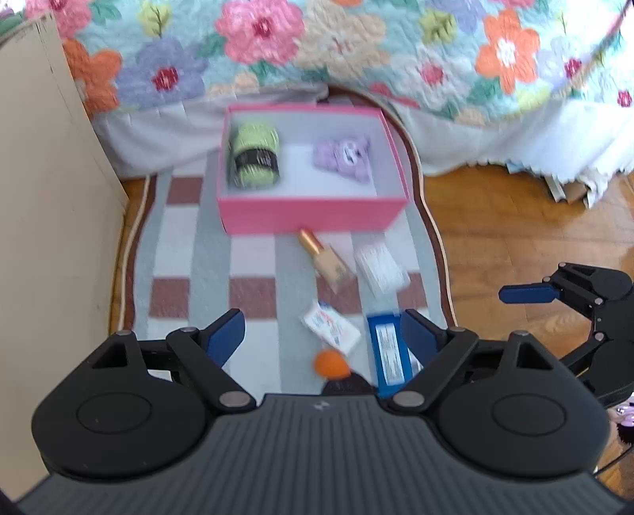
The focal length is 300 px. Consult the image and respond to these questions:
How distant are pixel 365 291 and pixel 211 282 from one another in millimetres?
245

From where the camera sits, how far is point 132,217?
0.458 m

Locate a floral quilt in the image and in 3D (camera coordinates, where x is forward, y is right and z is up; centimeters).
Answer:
(357, 52), at (40.2, 6.0, 30.8)

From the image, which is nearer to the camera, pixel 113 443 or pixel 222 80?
pixel 113 443

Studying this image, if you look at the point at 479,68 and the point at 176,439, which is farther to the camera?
the point at 479,68

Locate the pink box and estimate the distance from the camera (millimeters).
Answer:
(313,216), 446 millimeters

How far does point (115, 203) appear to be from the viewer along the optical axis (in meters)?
0.413

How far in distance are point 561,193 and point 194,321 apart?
1016mm

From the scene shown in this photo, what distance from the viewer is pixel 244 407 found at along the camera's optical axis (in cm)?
5.6

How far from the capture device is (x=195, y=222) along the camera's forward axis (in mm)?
475

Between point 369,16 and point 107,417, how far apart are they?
48.4cm

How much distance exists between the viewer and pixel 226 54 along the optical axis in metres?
0.425

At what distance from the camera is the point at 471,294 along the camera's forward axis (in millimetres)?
507

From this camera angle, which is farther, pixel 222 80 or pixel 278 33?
pixel 222 80

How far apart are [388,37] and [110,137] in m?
0.493

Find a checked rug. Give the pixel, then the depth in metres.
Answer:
(254,269), 0.455 metres

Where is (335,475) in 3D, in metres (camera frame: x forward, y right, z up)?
(0.039, 0.003, -0.040)

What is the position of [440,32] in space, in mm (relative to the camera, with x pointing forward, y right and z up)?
(334, 182, 318)

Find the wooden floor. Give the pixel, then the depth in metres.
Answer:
[515,222], 0.625 metres

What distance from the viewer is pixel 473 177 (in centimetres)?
66.6

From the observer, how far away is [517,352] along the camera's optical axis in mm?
70
